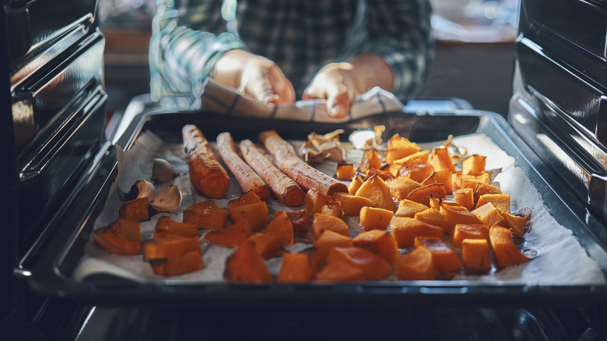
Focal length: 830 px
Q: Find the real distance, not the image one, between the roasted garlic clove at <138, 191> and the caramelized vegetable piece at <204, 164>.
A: 6.4 cm or so.
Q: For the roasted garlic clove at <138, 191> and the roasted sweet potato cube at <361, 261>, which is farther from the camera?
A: The roasted garlic clove sits farther back.
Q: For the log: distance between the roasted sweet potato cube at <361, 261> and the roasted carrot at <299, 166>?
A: roughly 18.2 cm
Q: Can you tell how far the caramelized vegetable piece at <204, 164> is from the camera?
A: Somewhere near 68.5 cm.
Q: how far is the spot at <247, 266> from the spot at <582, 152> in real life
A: Around 27.2 cm, point to point.
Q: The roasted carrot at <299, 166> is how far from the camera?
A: I'd say 70.6 cm.
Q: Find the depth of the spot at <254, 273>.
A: About 53.1 cm.
